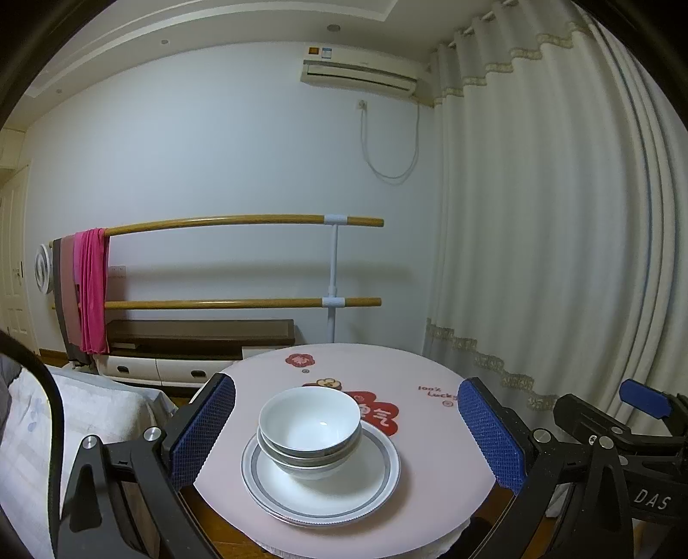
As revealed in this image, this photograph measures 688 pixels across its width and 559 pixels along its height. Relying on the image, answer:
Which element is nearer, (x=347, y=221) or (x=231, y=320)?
(x=347, y=221)

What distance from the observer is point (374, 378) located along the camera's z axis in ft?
1.994

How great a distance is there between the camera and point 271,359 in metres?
0.676

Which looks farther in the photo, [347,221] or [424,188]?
[424,188]

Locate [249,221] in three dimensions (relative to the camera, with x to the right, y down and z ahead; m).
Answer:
(-0.519, -0.419, 1.352)

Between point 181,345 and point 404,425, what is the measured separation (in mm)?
1440

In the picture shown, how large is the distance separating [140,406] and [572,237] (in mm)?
1679

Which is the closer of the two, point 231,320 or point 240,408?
point 240,408

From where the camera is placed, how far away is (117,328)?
1.360m

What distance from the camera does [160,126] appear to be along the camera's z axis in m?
1.270

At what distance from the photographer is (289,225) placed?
5.492 ft

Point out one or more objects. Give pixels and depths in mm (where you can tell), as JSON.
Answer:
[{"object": "round pink table", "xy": [430, 430], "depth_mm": 426}, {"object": "white-covered bed", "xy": [85, 412]}, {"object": "low bench", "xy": [197, 333], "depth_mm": 1457}, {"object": "pink towel", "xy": [90, 288]}, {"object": "wooden double rail", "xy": [241, 221], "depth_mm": 1342}]

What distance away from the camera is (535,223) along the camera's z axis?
904 millimetres

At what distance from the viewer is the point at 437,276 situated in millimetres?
1750

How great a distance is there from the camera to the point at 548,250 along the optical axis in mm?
875

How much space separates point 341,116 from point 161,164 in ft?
4.290

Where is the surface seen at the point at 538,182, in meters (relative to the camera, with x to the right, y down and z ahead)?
(0.828, -0.496, 0.853)

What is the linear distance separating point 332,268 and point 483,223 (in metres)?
0.897
